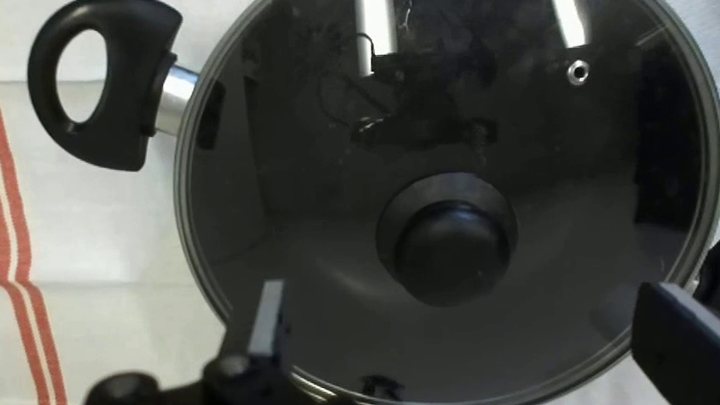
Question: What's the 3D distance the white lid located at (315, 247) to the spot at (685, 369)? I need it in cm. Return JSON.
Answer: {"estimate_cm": null}

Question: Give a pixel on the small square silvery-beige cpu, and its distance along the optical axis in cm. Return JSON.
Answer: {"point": null, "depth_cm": null}

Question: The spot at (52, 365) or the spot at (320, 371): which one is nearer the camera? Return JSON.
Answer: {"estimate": "spot at (320, 371)"}

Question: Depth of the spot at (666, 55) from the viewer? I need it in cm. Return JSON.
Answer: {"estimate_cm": 25.8}

